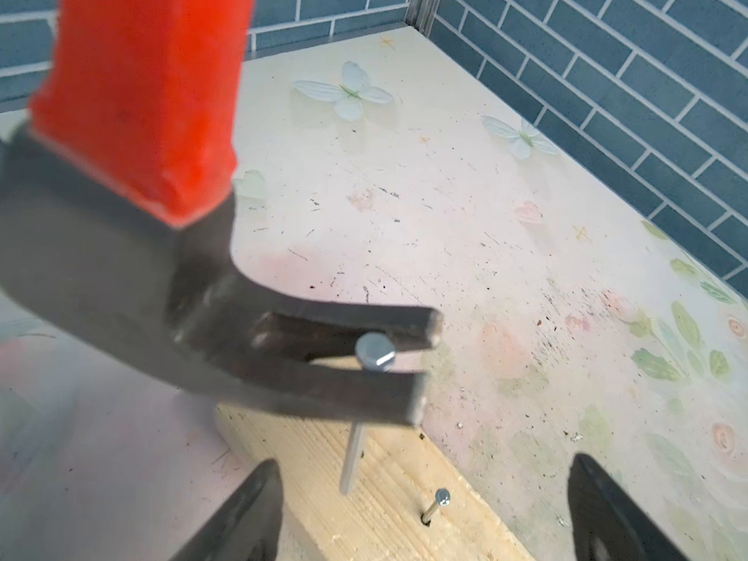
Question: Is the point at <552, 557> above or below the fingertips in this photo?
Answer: Below.

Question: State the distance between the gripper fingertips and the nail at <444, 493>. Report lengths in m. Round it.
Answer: 0.15 m.

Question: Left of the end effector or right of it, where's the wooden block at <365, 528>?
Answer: Left.

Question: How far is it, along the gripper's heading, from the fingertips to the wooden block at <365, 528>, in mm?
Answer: 56 mm.

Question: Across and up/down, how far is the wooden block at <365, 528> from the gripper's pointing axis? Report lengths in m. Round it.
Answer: 0.03 m to the left; 0.13 m down.

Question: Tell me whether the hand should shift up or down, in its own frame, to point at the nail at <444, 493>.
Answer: Down.

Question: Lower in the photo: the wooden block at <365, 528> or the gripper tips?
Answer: The wooden block at <365, 528>.

